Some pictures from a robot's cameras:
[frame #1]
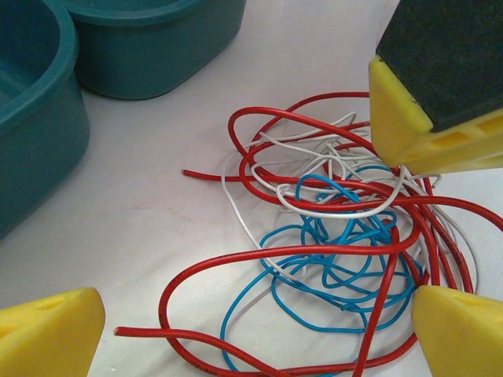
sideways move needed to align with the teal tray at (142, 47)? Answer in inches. left: 2.3 in
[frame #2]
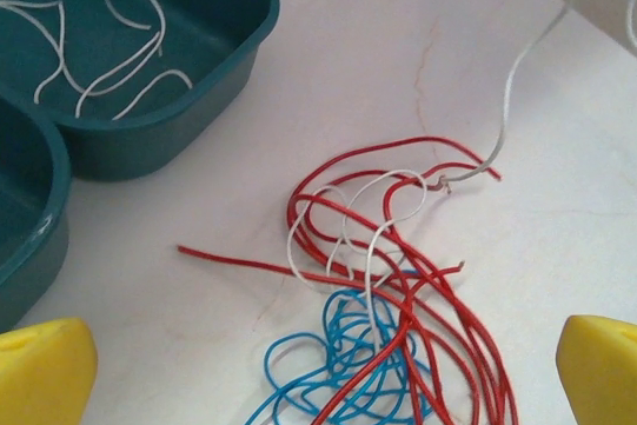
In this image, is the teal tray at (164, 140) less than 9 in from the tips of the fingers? yep
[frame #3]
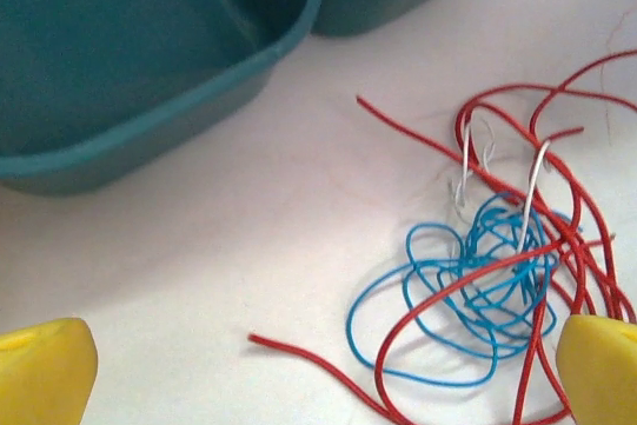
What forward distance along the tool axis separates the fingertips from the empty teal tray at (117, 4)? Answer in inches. 6.8 in
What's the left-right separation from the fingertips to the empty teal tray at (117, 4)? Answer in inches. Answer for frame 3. left: 4.1 in
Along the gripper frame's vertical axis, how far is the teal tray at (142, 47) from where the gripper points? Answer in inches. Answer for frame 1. up: 2.7 in
